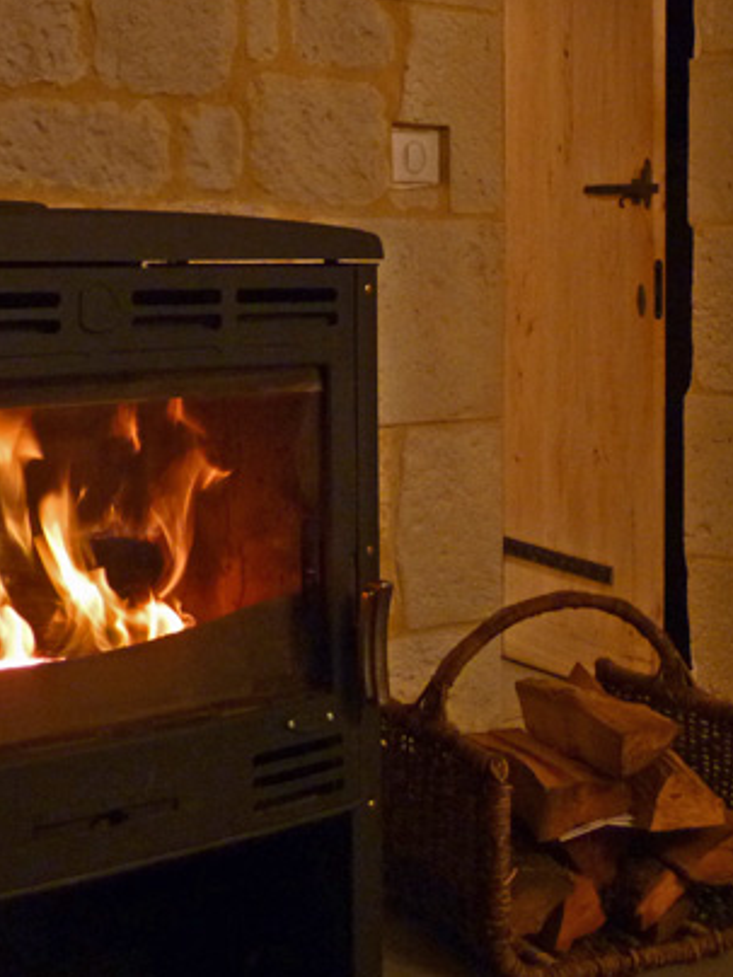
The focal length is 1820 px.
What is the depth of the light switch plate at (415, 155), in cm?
287.9
